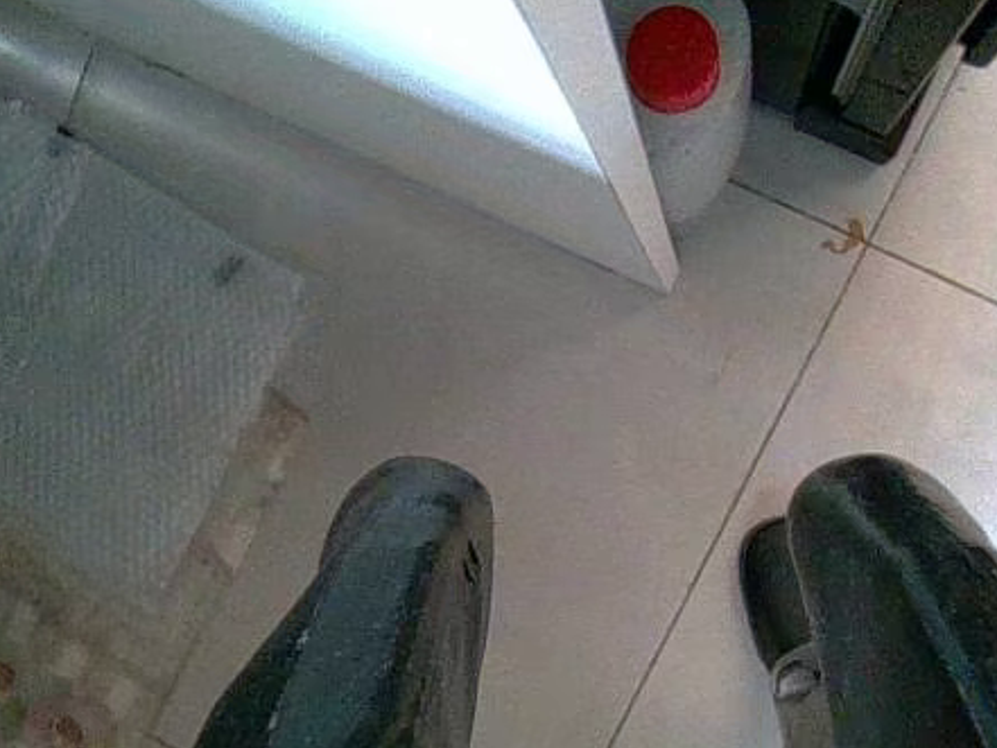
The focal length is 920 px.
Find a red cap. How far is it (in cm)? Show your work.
Position in the image: (674, 64)
Edge pixels: (673, 5), (673, 111)
Apparent size = 111 - 5 = 106 px
Actual size: about 4.3 cm
Depth = focal length * actual size / apparent size = 920 * 4.3 / 106 = 37.3 cm
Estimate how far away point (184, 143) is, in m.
0.710
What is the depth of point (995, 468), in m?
0.632
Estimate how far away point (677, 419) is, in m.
0.660
